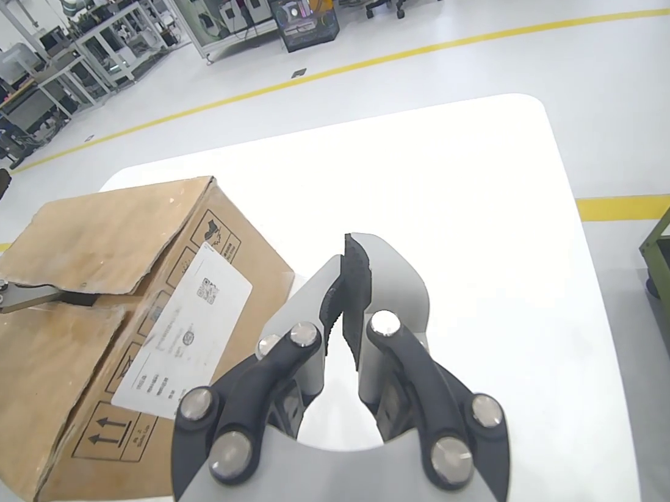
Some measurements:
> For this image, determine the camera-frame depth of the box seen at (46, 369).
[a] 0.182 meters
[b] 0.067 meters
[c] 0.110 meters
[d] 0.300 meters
[a]
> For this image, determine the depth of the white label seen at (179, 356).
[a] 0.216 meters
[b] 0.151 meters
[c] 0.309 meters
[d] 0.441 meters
[a]
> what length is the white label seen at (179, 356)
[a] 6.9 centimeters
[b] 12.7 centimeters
[b]
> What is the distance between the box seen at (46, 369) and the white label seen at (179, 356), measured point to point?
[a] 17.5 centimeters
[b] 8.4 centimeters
[b]
